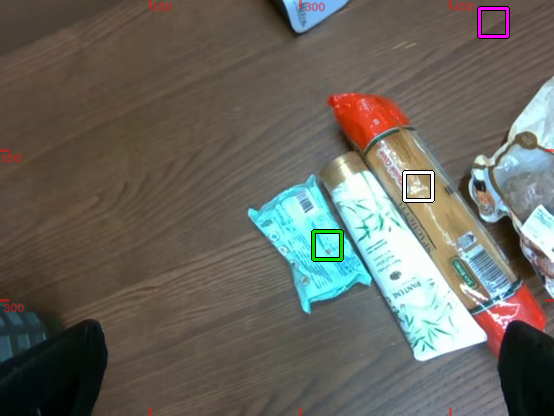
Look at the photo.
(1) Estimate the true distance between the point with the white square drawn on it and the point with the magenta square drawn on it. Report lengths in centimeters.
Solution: Estimated: 24.3 centimeters.
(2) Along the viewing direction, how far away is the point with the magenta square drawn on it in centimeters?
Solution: That's 42.3 centimeters.
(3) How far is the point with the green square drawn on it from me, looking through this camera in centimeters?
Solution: Roughly 38.1 centimeters.
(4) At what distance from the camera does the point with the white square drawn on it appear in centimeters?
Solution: 34.7 centimeters, roughly.
